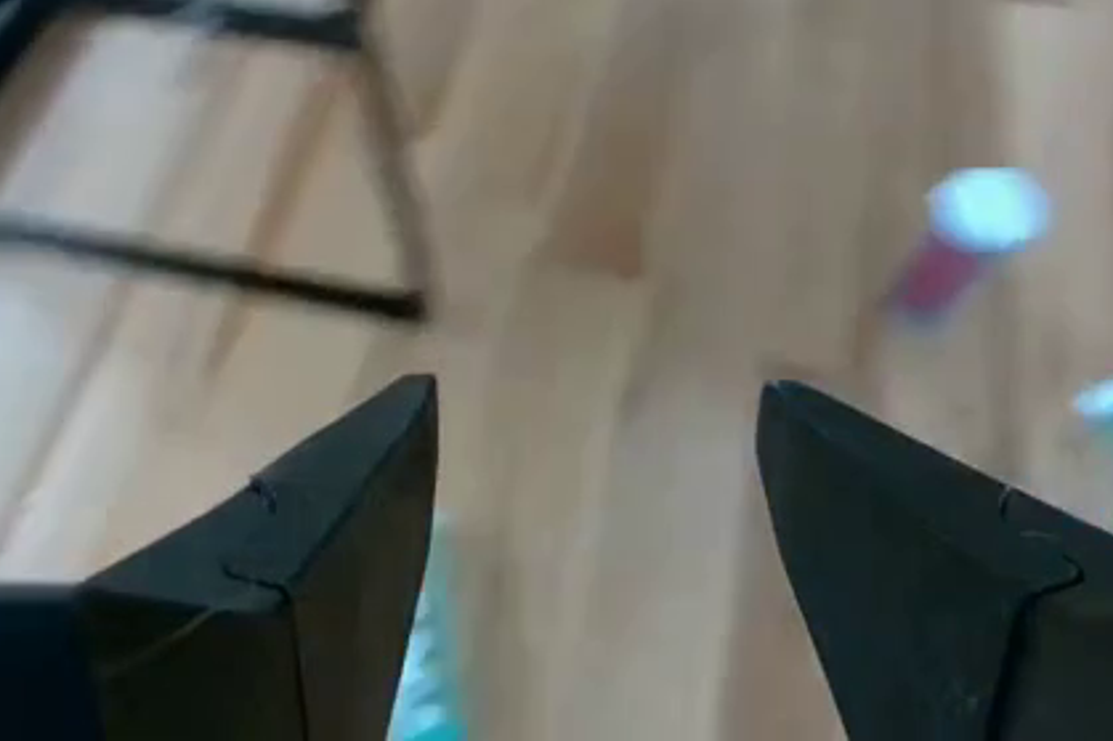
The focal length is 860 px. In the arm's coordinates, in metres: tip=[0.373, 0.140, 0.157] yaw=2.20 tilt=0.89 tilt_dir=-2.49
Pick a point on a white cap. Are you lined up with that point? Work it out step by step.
White cap: at (989, 205)
Where the gripper would land if lowered straight down: (591, 630)
Error right in the picture ≈ 0.119 m
Error up in the picture ≈ 0.108 m
Picture right, in the arm's axes = (cos(yaw), sin(yaw)) = (cos(2.20), sin(2.20)) = (-0.589, 0.808)
Picture up, in the arm's axes = (-sin(yaw), cos(yaw)) = (-0.808, -0.589)
Move = error right × picture right + error up × picture up = 0.119 × (-0.589, 0.808) + 0.108 × (-0.808, -0.589) = (-0.157, 0.033) m
New position = tip + move = (0.373, 0.140) + (-0.157, 0.033) = (0.216, 0.173) m
Distance to move = √((-0.157)² + 0.033²) = 0.160 m
Lined up (within 0.02 m)? 0.160 ≥ 0.02, so no
